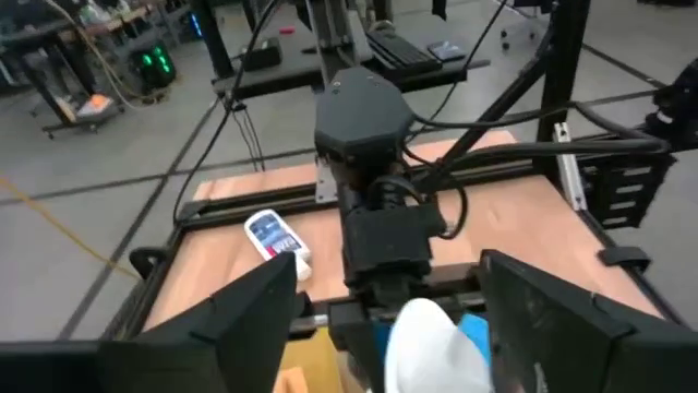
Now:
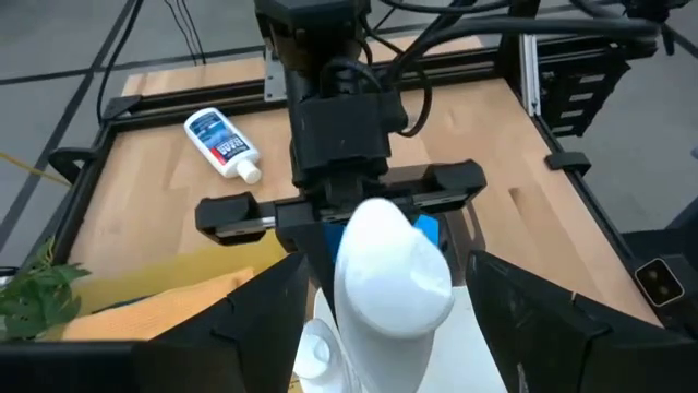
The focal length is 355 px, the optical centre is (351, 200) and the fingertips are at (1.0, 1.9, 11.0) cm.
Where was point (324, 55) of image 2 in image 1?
[371, 175]
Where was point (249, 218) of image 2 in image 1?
[303, 316]
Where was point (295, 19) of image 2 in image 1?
[347, 149]
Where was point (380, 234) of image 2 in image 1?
[425, 332]
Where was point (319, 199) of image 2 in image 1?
[368, 298]
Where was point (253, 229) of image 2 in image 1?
[306, 327]
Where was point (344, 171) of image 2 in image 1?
[390, 273]
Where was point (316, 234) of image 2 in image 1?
[365, 337]
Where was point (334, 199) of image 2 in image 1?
[382, 298]
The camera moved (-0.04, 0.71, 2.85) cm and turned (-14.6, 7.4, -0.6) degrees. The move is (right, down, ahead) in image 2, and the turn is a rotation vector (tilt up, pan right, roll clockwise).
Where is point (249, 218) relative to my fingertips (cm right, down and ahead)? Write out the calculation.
Same point in image 1: (303, 316)
Lens distortion: small, but the parallax is too slight for a reliable depth
Estimated depth ≈ 22.0 cm
Right of the camera = (x − centre x) × depth / focal length = (249 − 351) × 22.0 / 355 = -6.3 cm
Down from the camera = (y − centre y) × depth / focal length = (218 − 200) × 22.0 / 355 = 1.1 cm
From the fingertips = (right, down, depth) − fingertips = (-6.3, 1.1, 22.0) − (1.0, 1.9, 11.0) = (-7.3, -0.8, 11.0) cm
Between the fingers? no
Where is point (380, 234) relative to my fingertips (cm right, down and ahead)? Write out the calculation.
Same point in image 1: (425, 332)
Lens distortion: small, but the parallax is too slight for a reliable depth
Estimated depth ≈ 8.7 cm
Right of the camera = (x − centre x) × depth / focal length = (380 − 351) × 8.7 / 355 = 0.7 cm
Down from the camera = (y − centre y) × depth / focal length = (234 − 200) × 8.7 / 355 = 0.8 cm
From the fingertips = (right, down, depth) − fingertips = (0.7, 0.8, 8.7) − (1.0, 1.9, 11.0) = (-0.3, -1.1, -2.3) cm
Between the fingers? maybe
